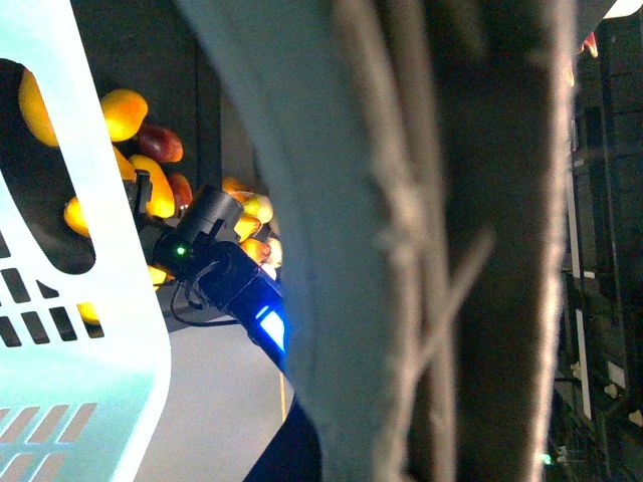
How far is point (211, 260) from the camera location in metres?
0.445

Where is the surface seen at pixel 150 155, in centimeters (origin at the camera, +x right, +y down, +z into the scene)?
(-26.3, -14.1, 61.5)

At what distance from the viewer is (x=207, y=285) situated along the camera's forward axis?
43.7 cm

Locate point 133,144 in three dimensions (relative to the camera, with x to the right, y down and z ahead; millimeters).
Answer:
(-286, -156, 606)

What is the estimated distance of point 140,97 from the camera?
580 mm

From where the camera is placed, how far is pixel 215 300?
1.410 ft

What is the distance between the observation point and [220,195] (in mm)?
498

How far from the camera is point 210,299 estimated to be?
17.06 inches

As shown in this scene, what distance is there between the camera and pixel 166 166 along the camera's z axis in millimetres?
693

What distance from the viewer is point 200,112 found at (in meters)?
0.778

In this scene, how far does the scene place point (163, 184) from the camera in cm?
58.9

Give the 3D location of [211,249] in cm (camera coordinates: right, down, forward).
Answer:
(-12.4, 0.3, 45.3)
